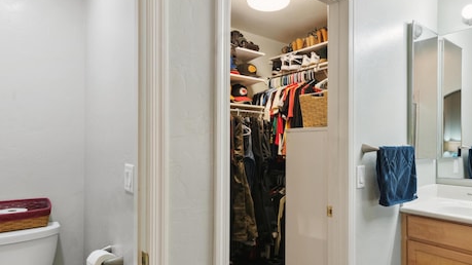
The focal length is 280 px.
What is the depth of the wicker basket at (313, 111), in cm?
180.1
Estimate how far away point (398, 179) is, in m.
1.557
